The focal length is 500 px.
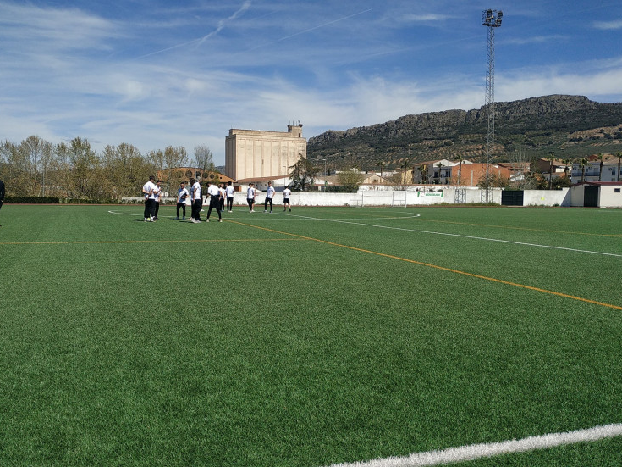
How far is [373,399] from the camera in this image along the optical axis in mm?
3448

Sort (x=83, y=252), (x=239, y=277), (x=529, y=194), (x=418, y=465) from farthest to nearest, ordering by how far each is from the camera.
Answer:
1. (x=529, y=194)
2. (x=83, y=252)
3. (x=239, y=277)
4. (x=418, y=465)

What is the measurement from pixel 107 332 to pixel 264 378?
1991 mm

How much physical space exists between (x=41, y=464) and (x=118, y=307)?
11.5 ft

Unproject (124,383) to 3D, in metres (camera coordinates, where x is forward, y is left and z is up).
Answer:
(3.59, 1.37, -1.10)

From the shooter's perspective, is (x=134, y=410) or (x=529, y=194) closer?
(x=134, y=410)

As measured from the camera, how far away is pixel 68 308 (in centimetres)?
578

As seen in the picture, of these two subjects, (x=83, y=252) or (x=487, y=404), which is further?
(x=83, y=252)

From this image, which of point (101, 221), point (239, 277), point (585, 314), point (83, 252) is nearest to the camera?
point (585, 314)

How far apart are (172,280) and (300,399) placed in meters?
4.82

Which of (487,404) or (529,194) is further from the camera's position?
(529,194)

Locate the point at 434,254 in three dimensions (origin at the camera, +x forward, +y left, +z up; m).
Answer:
(11.71, -2.83, -0.49)

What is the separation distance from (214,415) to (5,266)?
7.41 meters

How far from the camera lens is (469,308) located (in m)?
6.23

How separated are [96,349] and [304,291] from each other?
3307mm

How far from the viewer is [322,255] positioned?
444 inches

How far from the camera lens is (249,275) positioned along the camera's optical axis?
8349 mm

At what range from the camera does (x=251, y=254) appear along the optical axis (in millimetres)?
11180

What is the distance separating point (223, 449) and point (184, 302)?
369cm

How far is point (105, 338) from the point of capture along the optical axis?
4.66 m

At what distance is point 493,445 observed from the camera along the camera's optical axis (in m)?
2.90

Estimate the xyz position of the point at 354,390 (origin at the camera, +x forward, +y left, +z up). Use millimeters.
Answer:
(3597, -305, -1118)

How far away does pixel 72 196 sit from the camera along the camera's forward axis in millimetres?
67420
